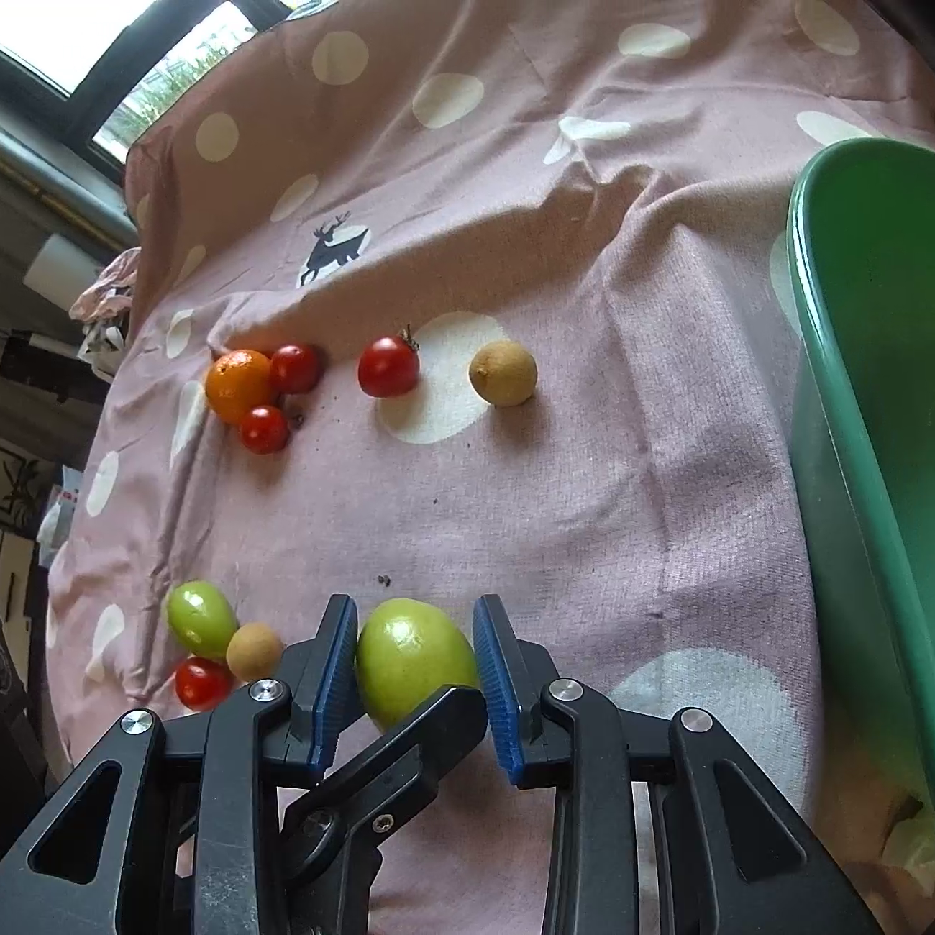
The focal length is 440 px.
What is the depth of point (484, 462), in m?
0.166
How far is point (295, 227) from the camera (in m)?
0.345
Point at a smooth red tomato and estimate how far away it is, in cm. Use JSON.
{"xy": [201, 680], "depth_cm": 18.0}
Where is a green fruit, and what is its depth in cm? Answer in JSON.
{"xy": [201, 618], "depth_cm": 18.4}
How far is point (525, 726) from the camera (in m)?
0.070
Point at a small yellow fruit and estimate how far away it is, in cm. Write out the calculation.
Position in the image: (500, 371)
Opposite edges: (503, 339), (503, 406)
Apparent size = 406 - 339 = 67 px
Real size: about 2.5 cm
Distance = focal length * real size / apparent size = 440 * 2.5 / 67 = 16.4 cm
